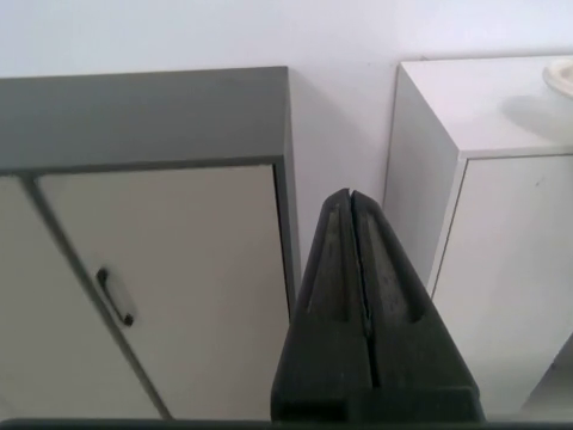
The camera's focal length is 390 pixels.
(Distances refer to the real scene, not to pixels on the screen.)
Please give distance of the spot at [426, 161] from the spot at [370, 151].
21.7 centimeters
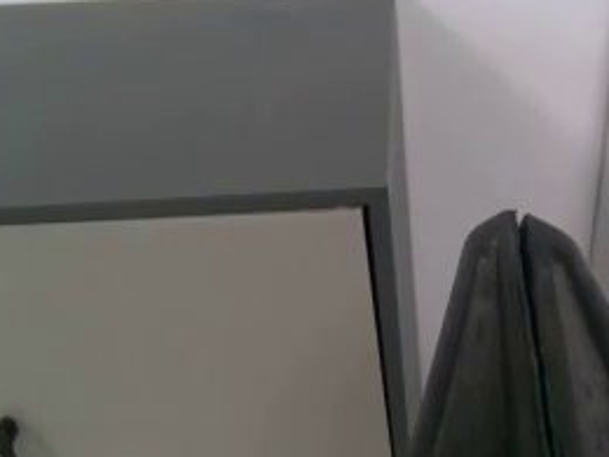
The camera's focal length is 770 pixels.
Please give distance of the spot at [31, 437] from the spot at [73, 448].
2.4 centimeters
